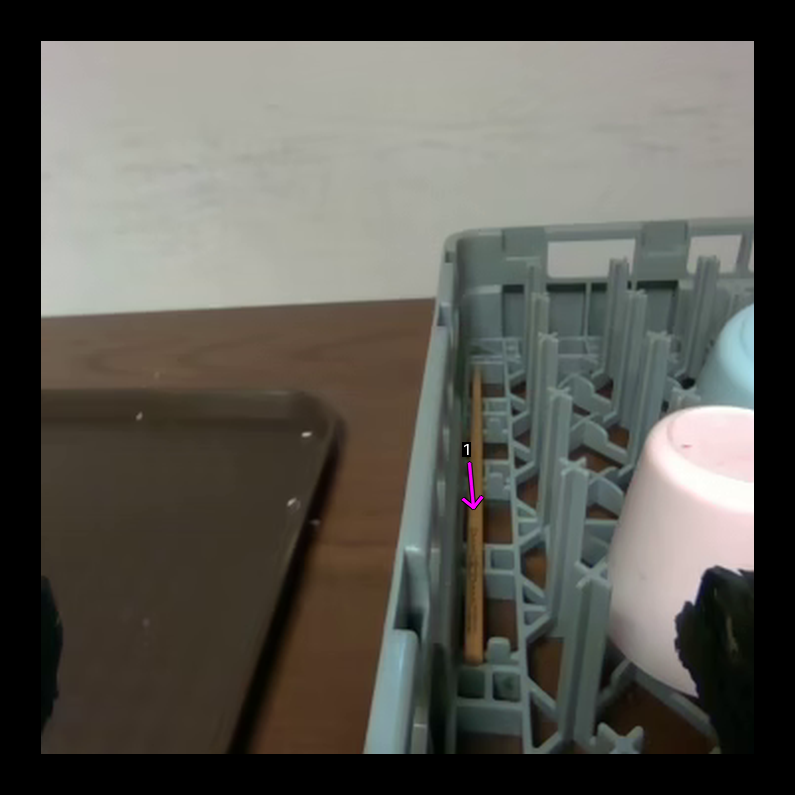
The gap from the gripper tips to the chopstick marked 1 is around 0.246 meters.
